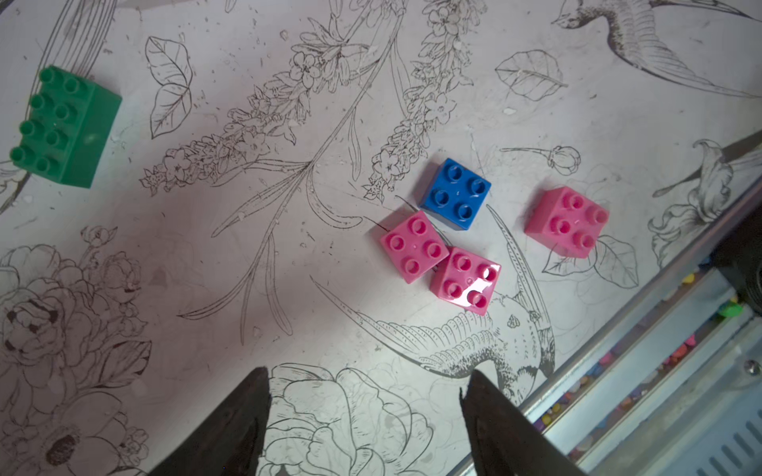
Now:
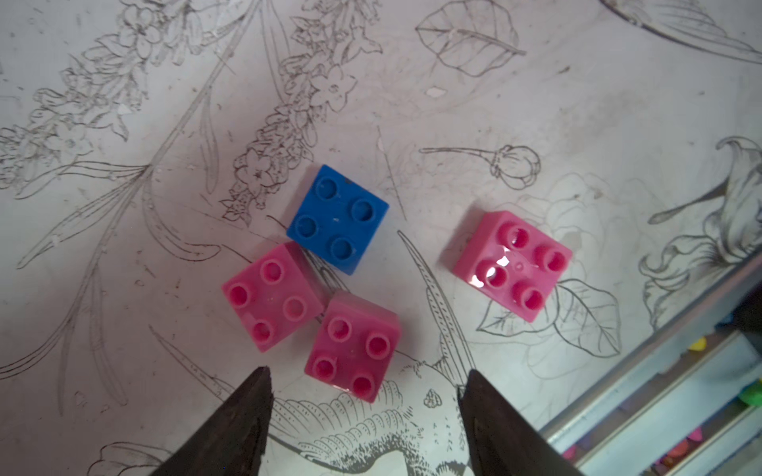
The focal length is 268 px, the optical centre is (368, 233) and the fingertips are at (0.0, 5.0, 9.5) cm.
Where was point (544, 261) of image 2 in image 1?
[593, 217]
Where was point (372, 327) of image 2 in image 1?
[483, 263]
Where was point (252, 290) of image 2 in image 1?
[406, 239]
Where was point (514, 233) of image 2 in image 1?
[573, 199]
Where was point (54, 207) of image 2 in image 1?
[240, 192]
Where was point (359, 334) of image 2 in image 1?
[476, 267]
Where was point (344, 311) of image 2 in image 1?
[465, 253]
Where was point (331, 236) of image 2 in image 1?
[456, 203]
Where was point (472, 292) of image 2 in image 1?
[538, 245]
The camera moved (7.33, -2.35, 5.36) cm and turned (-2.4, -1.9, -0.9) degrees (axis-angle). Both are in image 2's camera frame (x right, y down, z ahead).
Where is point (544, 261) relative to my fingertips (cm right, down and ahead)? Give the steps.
Same point in image 1: (593, 217)
Lens distortion: small
With the camera's turn undone = (593, 217) rotated by (2.4, 1.9, 0.9) degrees = (610, 209)
Shift in x = 610 − 544 = 66 px
Pixels from centre = 610 − 368 = 242 px
Depth = (focal length × move right − pixels from centre × move ahead) / shift = (268 × 7.33 − 242 × 5.36) / 66 = (1964.44 − 1297.12) / 66 = 667.32 / 66 = 10.1 cm
Right of the camera = (x − centre x) × depth / focal length = (544 − 368) × 10.1 / 268 = 6.6 cm
Down from the camera = (y − centre y) × depth / focal length = (261 − 233) × 10.1 / 268 = 1.1 cm
From the fingertips = (right, down, depth) − fingertips = (6.6, 1.1, 10.1) − (0.0, 5.0, 9.5) = (6.6, -3.9, 0.6) cm
Would closing now pinch that exact spot? no
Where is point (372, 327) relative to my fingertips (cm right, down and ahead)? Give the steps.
Same point in image 1: (483, 263)
Lens distortion: small
With the camera's turn undone = (483, 263) rotated by (2.4, 1.9, 0.9) degrees = (493, 254)
Shift in x = 493 − 372 = 121 px
Pixels from centre = 493 − 368 = 125 px
Depth = (focal length × move right − pixels from centre × move ahead) / shift = (268 × 7.33 − 125 × 5.36) / 121 = (1964.44 − 670) / 121 = 1294.44 / 121 = 10.7 cm
Right of the camera ≈ 0.2 cm
Down from the camera ≈ 3.5 cm
From the fingertips = (right, down, depth) − fingertips = (0.2, 3.5, 10.7) − (0.0, 5.0, 9.5) = (0.2, -1.5, 1.2) cm
Would closing now pinch that exact spot? no
